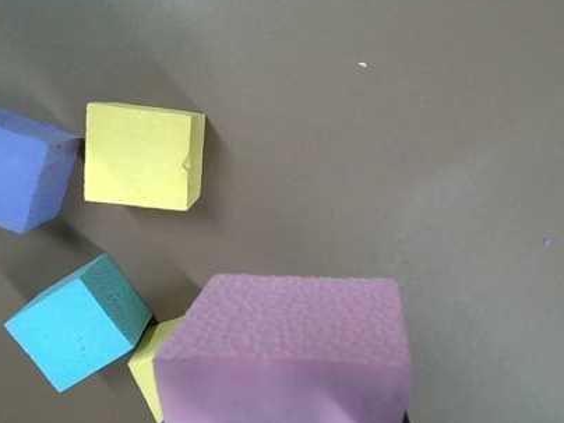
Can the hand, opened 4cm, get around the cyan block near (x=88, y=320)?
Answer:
No
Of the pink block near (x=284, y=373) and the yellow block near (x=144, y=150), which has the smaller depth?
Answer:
pink block
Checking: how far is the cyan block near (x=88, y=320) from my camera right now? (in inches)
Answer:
13.7
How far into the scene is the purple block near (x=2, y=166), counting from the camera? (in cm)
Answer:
32.1
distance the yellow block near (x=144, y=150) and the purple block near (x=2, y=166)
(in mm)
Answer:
85
